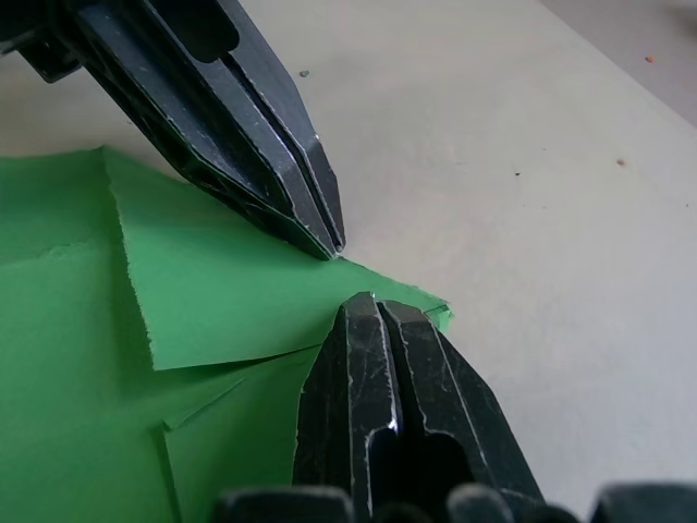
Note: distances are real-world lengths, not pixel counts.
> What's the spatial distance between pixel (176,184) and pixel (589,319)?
123 mm.
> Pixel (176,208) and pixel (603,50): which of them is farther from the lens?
Pixel (603,50).
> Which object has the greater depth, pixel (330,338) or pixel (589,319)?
Pixel (589,319).
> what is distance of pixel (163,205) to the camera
111 mm.
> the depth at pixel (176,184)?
118 mm.
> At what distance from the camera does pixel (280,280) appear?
107 mm.
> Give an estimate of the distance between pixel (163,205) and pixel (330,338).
62 mm.
